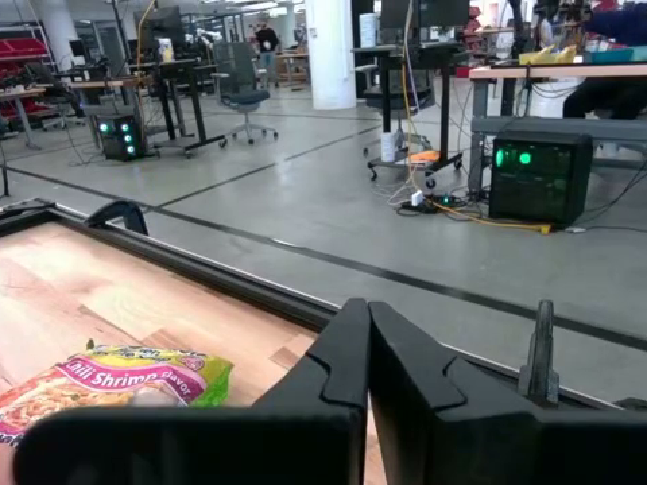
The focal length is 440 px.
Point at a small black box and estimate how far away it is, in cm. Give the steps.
Location: (541, 160)
Edges: (538, 220), (544, 134)
Size in pixels = sqrt((544 - 538)**2 + (220 - 134)**2) = 86 px
Real size ~ 51.0 cm
Depth = focal length * real size / size in pixels = 440 * 51.0 / 86 = 260.9 cm
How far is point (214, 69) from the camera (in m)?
5.152
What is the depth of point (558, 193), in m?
2.554
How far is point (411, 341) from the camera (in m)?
0.079
